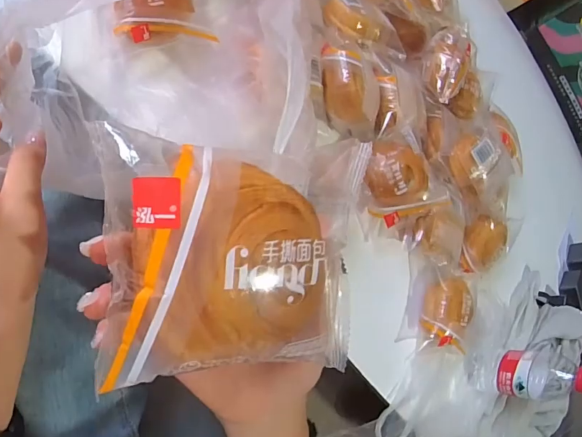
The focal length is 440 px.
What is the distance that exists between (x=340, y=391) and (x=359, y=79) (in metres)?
0.772

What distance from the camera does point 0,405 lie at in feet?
0.674

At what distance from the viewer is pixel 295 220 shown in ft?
0.561

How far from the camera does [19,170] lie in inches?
7.23

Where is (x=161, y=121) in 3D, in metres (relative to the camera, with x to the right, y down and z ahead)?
(-0.113, -0.088, 0.376)

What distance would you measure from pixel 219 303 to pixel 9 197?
0.116 meters

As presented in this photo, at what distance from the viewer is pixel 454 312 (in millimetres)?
523

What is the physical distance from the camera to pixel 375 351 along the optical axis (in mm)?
515

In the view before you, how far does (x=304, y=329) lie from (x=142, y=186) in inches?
3.55

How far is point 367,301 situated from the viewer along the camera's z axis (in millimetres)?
514

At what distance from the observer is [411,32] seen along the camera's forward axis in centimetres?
56.2

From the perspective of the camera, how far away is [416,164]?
1.592 ft

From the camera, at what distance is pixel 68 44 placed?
1.211 ft

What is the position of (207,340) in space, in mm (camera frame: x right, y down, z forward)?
(-29, 45, 157)

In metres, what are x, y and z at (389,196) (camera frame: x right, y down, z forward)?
(0.110, -0.023, 0.482)
